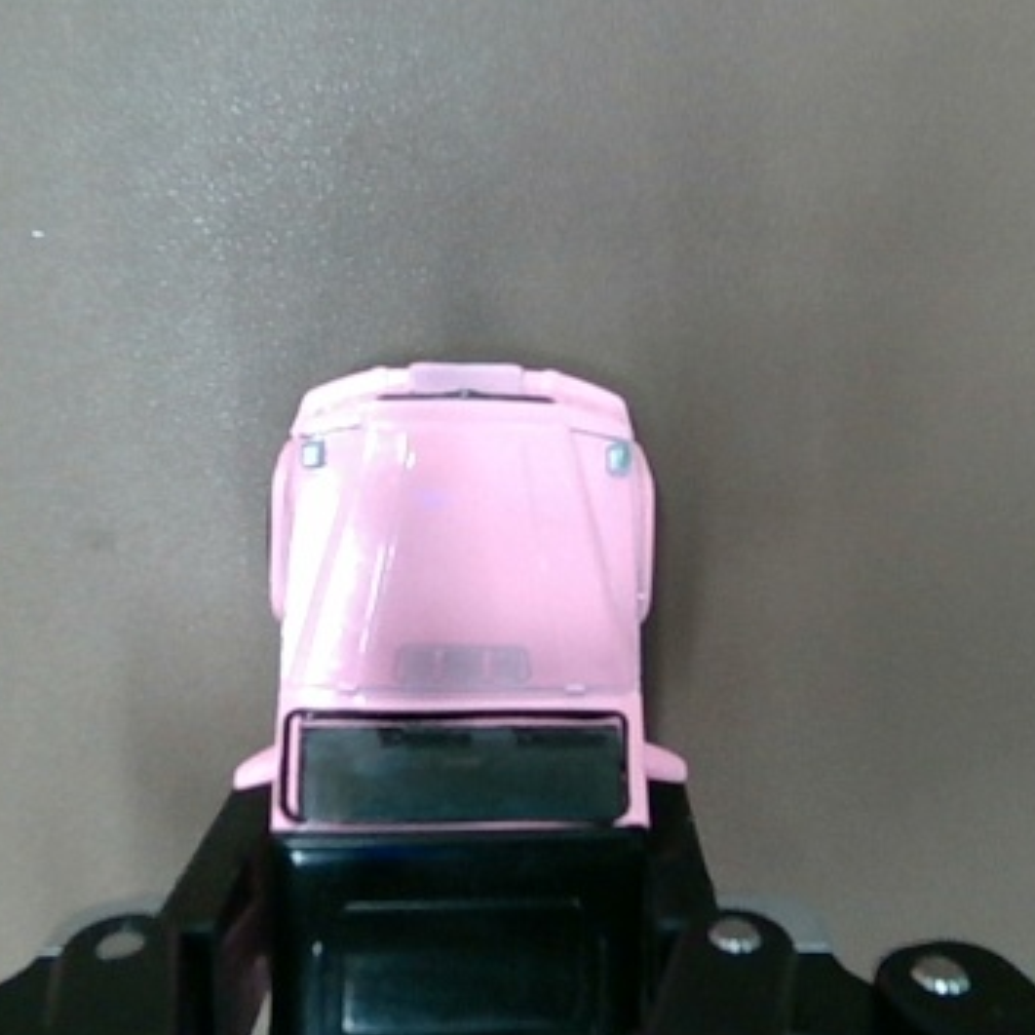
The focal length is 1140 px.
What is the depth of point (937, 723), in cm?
17.5
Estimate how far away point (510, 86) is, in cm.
16.6
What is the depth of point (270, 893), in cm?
13.9
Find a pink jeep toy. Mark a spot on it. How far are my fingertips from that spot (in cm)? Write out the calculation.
Where the fingertips would meet: at (455, 835), depth ≈ 16.4 cm
Pink jeep toy: at (463, 510), depth ≈ 13.9 cm
Forward = object depth - fingertip depth = 13.9 - 16.4 = -2.5 cm
Right of the fingertips ≈ 0.3 cm
Down from the fingertips ≈ -5.0 cm
Distance = √(forward² + right² + down²) = √((-2.5)² + 0.3² + (-5.0)²) = 5.6 cm
